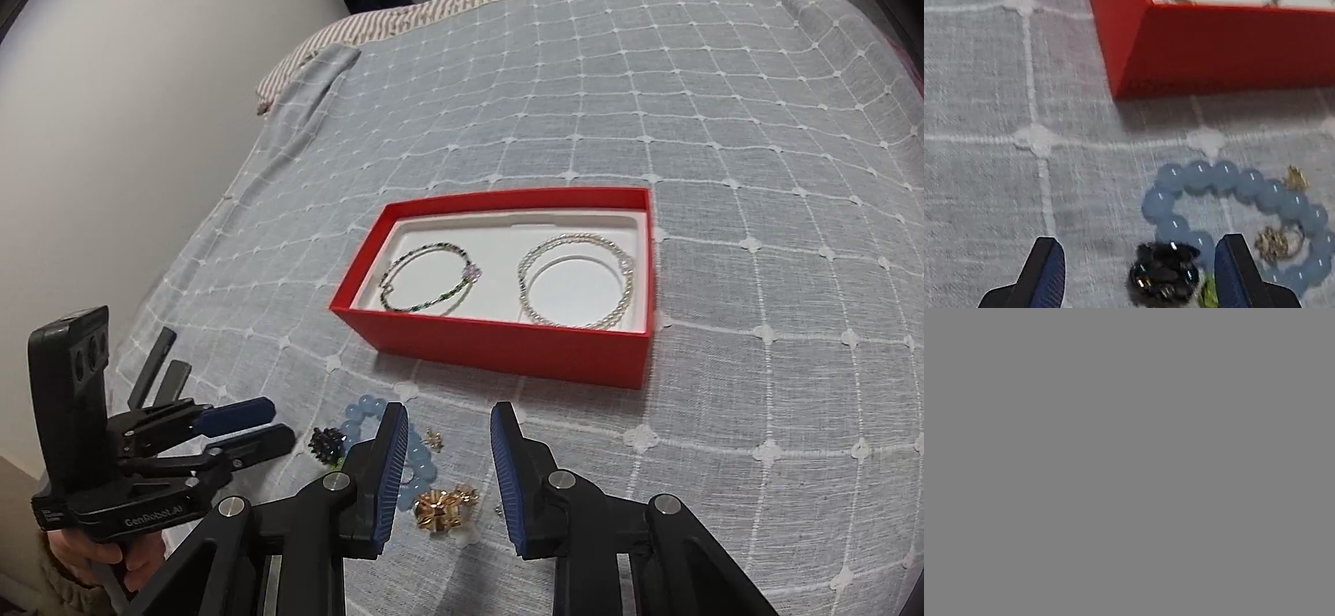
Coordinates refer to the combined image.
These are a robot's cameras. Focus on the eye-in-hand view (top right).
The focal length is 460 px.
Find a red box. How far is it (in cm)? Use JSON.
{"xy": [1268, 53], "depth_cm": 18.7}
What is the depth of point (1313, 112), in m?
0.218
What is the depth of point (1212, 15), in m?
0.157
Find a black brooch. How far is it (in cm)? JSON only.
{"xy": [1163, 274], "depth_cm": 14.6}
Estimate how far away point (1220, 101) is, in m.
0.206
